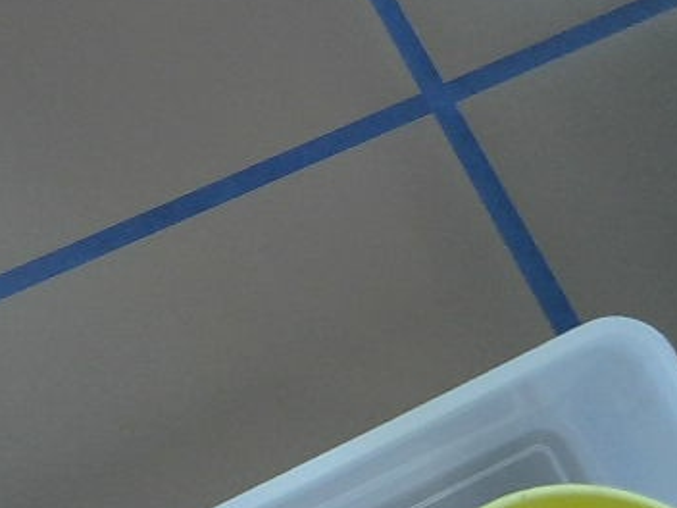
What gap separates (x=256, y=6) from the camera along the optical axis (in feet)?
1.143

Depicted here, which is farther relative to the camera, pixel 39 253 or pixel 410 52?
pixel 410 52

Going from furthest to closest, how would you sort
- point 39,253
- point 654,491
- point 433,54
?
1. point 433,54
2. point 39,253
3. point 654,491

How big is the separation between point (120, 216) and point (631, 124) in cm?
19.2

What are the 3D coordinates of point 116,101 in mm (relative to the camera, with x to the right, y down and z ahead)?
(-85, -58, 338)

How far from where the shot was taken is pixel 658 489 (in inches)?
11.90

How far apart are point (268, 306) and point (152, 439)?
59 millimetres

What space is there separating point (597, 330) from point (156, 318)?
15.1 cm

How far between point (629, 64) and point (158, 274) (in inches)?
7.61

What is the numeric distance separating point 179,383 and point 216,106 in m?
0.105

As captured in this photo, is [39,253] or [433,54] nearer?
[39,253]

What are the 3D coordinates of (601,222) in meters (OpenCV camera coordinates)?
(0.094, -0.011, 0.323)

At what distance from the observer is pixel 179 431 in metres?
0.303

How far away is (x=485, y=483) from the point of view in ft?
0.991

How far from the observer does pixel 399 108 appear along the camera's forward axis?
0.337 metres

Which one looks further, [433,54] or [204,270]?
[433,54]

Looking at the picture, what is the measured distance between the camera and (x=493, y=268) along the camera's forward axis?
318mm

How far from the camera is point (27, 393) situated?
30.7 centimetres

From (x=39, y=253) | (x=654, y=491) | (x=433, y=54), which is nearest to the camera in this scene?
(x=654, y=491)

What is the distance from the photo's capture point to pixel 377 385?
307 mm

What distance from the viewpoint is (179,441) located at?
30.2 centimetres

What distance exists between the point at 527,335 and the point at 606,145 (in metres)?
0.079

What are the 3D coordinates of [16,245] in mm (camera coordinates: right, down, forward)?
(-117, -3, 323)
